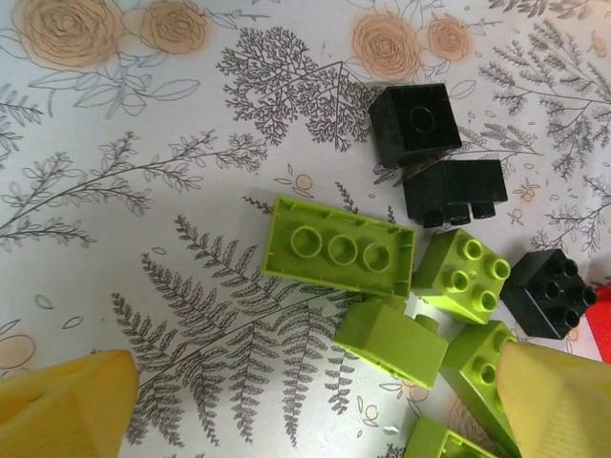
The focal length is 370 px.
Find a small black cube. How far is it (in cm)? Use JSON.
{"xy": [412, 116], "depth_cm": 16.6}
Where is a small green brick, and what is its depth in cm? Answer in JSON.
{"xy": [461, 276], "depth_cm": 15.8}
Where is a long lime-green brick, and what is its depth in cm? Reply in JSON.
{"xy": [472, 355], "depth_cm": 15.7}
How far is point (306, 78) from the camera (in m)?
0.18
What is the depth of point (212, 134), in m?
0.16
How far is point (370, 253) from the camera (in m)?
0.16
